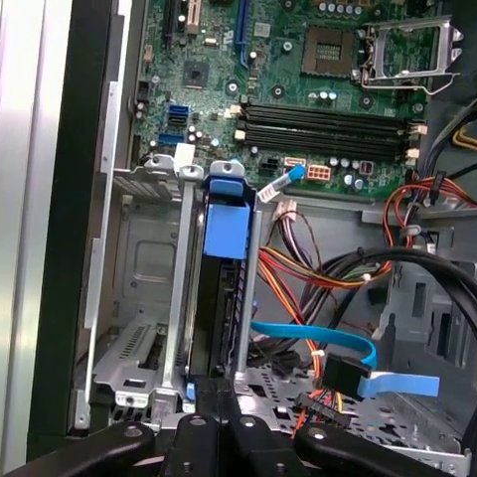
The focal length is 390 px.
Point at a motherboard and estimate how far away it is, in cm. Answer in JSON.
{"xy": [254, 81], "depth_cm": 33.3}
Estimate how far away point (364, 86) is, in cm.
32.5
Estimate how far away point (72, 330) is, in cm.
18.6
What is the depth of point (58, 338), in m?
0.186
